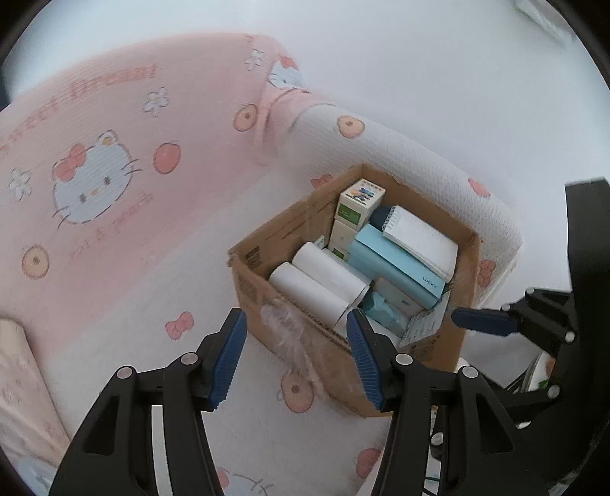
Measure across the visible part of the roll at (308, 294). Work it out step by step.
Physical span ≈ 10.3 cm
Endpoints: (274, 271), (340, 316)
Apparent span = √((340 − 274)² + (316 − 271)²) = 80 px
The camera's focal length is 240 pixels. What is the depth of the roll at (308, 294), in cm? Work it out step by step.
Depth = focal length × physical span ÷ apparent span = 240 × 10.3 ÷ 80 = 30.9 cm
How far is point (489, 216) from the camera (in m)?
0.313
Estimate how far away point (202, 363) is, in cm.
7.8
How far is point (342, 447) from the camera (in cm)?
26.4
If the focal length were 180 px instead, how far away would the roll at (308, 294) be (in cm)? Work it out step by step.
Depth = focal length × physical span ÷ apparent span = 180 × 10.3 ÷ 80 = 23.2 cm
